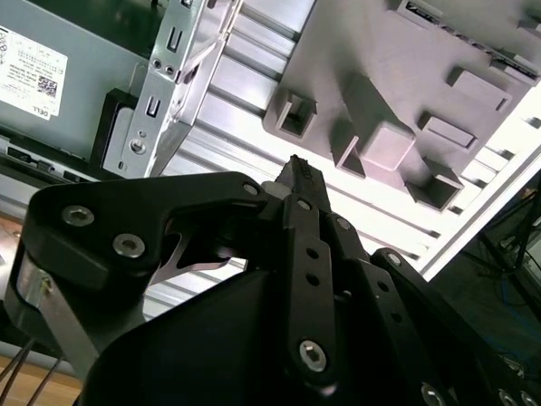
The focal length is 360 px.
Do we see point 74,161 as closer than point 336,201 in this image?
Yes

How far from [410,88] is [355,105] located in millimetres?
75

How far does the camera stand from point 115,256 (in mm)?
71

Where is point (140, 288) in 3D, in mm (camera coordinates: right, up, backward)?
(-27, -18, -75)

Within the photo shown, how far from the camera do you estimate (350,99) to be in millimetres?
331

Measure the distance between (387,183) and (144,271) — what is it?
36.2 centimetres

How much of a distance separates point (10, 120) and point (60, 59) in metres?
0.06

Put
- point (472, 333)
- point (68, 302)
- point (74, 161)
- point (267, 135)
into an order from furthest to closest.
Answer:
point (267, 135) > point (74, 161) > point (472, 333) > point (68, 302)

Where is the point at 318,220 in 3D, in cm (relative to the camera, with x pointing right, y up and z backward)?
(1.5, -0.6, -11.4)

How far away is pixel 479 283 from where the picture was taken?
5.087 feet

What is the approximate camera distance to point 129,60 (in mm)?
194

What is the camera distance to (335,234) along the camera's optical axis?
0.12 metres

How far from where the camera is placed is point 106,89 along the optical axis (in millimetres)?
203

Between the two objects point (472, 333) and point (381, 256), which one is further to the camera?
point (381, 256)

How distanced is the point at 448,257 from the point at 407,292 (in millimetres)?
397

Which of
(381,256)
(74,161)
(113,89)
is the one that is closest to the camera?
(381,256)

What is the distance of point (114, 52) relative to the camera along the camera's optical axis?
192 mm

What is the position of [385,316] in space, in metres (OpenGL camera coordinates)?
(0.026, -0.026, -0.081)

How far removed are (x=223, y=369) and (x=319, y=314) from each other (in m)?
0.02

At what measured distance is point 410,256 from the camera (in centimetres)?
45.8

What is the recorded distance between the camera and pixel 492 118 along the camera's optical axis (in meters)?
0.35

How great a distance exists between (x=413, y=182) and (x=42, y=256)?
1.258 ft
